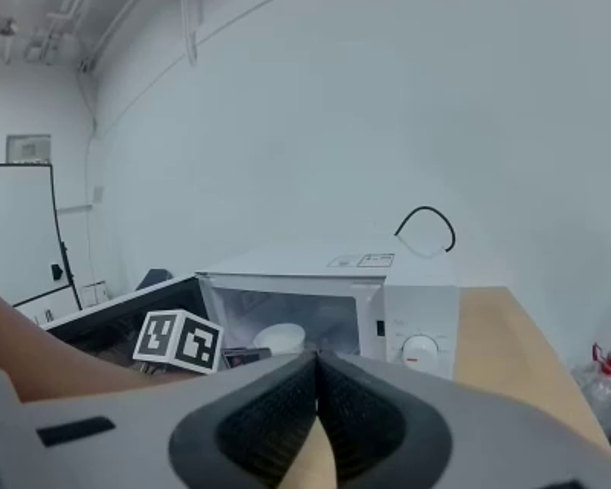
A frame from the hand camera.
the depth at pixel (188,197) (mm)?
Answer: 1162 millimetres.
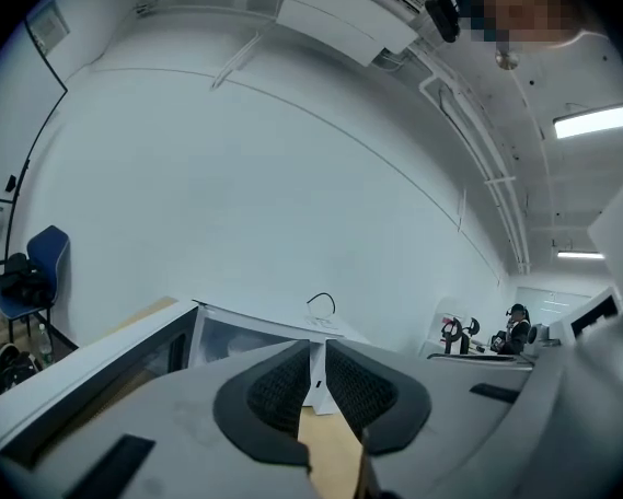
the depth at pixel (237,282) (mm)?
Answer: 778 millimetres.
